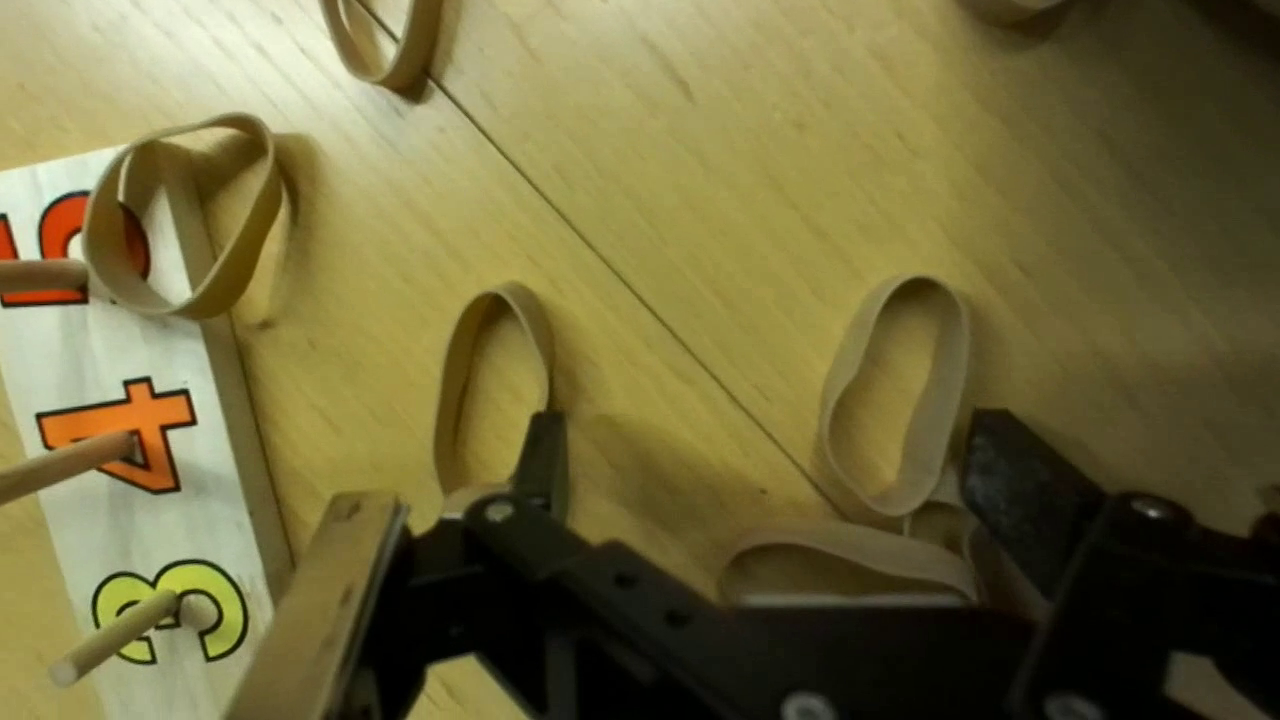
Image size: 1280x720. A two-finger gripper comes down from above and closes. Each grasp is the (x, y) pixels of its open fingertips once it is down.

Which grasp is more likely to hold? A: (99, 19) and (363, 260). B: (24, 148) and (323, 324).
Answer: B

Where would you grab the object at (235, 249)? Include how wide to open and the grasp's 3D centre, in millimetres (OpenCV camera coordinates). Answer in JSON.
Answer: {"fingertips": [[23, 147], [297, 356]], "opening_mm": 75, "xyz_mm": [-107, -24, 164]}

